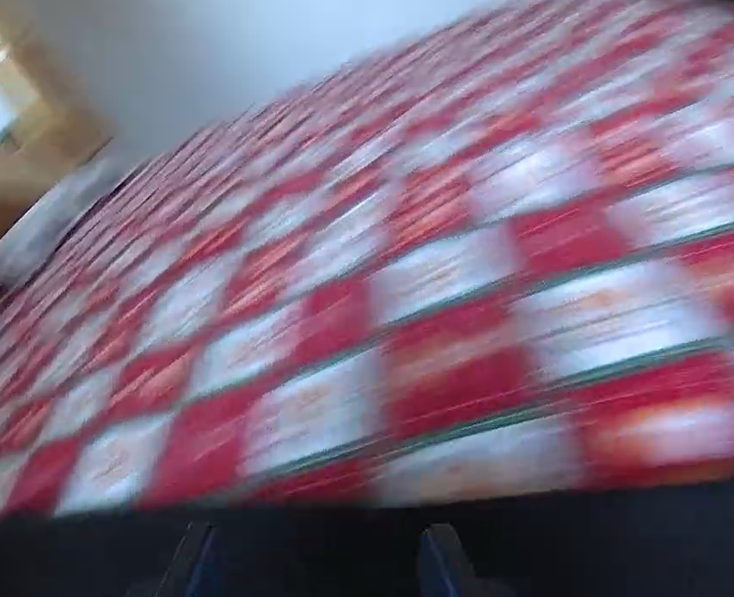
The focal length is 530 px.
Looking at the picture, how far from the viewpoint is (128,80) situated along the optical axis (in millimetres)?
2217

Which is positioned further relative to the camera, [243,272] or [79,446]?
[243,272]

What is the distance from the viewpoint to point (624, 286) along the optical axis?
288mm

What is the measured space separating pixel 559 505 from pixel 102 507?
0.309 m

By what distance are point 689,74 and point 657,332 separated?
495 millimetres

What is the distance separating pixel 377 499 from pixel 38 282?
41.48 inches

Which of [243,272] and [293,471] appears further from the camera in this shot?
[243,272]

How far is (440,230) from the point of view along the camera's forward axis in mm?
440

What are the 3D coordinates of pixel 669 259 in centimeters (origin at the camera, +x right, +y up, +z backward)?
(18.8, 3.2, -29.2)

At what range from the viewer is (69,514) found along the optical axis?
333 millimetres

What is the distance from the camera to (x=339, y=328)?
391mm

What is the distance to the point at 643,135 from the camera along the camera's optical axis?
0.451 metres

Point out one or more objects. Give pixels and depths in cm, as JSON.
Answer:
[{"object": "pants", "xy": [613, 581], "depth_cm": 15.9}]

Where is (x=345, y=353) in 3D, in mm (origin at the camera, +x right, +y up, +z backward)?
(-15, -37, -361)

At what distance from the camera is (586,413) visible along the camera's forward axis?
0.229 meters

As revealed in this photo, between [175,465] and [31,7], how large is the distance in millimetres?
2686

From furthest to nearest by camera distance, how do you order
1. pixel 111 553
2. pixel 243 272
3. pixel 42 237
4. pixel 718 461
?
1. pixel 42 237
2. pixel 243 272
3. pixel 111 553
4. pixel 718 461

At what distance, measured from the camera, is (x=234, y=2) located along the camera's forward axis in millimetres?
2050
